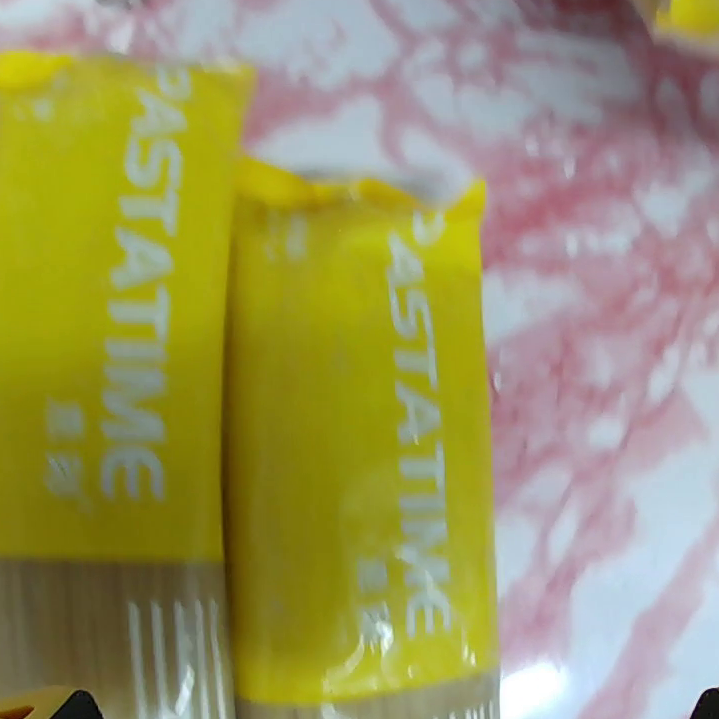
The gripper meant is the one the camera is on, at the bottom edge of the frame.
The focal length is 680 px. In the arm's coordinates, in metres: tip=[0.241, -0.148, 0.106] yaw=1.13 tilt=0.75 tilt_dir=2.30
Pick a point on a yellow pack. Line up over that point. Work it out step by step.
Yellow pack: pixel (359, 513)
Where the gripper would land: (248, 642)
Gap right in the image ≈ 0.027 m
Gap up in the image ≈ 0.034 m
Image right, in the arm's axes = (cos(yaw), sin(yaw)) = (cos(1.13), sin(1.13)) = (0.427, 0.904)
Image up, in the arm's axes = (-sin(yaw), cos(yaw)) = (-0.904, 0.427)
Move = gap right × image right + gap up × image up = 0.027 × (0.427, 0.904) + 0.034 × (-0.904, 0.427) = (-0.019, 0.039) m
Target = tip + move = (0.241, -0.148) + (-0.019, 0.039) = (0.222, -0.109) m
Length of the move = √((-0.019)² + 0.039²) = 0.043 m
Lined up to begin with (within 0.02 m)? 0.043 ≥ 0.02, so no
